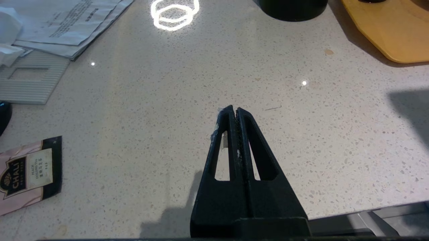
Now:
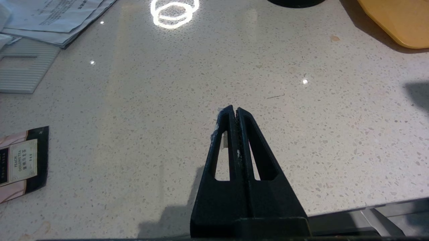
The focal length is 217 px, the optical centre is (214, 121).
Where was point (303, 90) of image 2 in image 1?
[299, 102]
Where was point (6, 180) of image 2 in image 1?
[24, 187]
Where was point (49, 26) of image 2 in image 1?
[58, 39]
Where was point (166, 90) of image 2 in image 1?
[171, 102]
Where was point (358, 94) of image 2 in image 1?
[349, 106]
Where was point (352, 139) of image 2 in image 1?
[343, 149]
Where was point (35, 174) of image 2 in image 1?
[51, 181]
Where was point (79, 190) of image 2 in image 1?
[92, 196]
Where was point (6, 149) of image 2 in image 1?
[24, 158]
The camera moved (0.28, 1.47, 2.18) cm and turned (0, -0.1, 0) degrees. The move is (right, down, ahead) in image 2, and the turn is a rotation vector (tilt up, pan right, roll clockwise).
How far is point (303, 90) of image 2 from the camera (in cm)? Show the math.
Match in image 1: (299, 102)
Lens distortion: small
With the camera's turn undone = (299, 102) rotated by (0, 0.1, 0) degrees = (299, 102)
Disparity in y = 102 − 90 = 12 px
Pixels from centre = 102 − 121 = -19 px
Depth = (focal length × move down − pixels from centre × move ahead) ÷ disparity = (217 × 1.47 − (-19) × 2.18) ÷ 12 = (318.99 − (-41.42)) ÷ 12 = 360.41 ÷ 12 = 30.0 cm
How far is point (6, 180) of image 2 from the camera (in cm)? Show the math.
Match in image 1: (24, 187)
Lens distortion: too large to triangulate
Depth ≈ 24.9 cm
